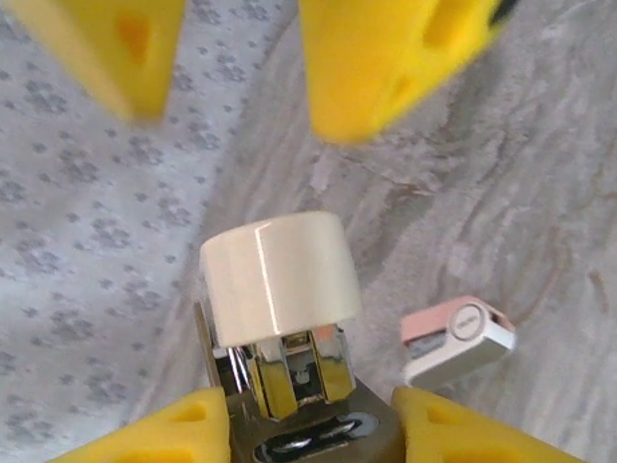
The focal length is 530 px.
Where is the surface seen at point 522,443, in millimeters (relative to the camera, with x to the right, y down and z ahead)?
(29, 29, 71)

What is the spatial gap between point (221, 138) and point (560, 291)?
55.6 cm

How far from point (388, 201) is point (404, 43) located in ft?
1.089

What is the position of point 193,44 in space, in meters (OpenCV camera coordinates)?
(-0.161, -0.261, 0.731)

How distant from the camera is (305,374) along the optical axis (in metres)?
0.078

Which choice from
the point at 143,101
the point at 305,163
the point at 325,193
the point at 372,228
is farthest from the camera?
the point at 305,163

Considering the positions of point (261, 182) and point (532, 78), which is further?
point (261, 182)

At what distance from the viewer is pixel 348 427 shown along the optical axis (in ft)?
0.248

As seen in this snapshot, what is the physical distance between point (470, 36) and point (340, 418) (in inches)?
2.80

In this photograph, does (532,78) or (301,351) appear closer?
(301,351)

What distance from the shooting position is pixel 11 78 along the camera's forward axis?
23.08 inches

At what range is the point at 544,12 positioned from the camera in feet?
1.218

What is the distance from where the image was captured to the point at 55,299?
0.595 meters

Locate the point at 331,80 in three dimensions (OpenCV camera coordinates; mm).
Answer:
(4, -30, 103)

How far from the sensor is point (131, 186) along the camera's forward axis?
25.95 inches

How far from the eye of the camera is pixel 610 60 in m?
0.311

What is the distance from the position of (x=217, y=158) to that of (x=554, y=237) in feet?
1.728

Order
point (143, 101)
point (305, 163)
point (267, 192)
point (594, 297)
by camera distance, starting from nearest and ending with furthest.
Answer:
point (143, 101) < point (594, 297) < point (305, 163) < point (267, 192)

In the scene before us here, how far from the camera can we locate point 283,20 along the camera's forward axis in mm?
775

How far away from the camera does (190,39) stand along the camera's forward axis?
72.8 cm

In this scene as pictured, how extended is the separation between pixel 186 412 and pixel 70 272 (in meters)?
0.585

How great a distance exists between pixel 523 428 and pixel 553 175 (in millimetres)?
145

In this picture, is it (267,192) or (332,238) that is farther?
(267,192)
